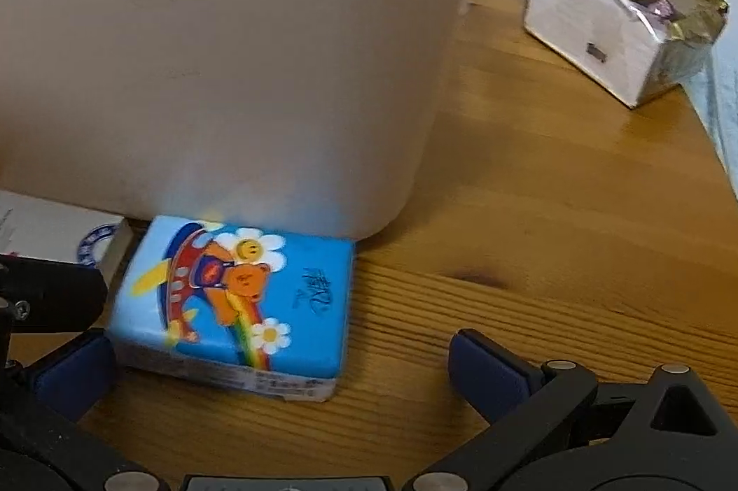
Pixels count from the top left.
Suppose two copies of the beige plastic bin seen at (210,22) slid sideways at the same speed in opposite directions. Which way, right or left, is the one that exits the photo first going?
Left.
Which vertical rule-of-thirds line is the colourful tissue pack nearer to: right or left?
Left.
If a curtain were drawn across the photo starting from the right edge, would the colourful tissue pack be hidden before the centre is?
No.
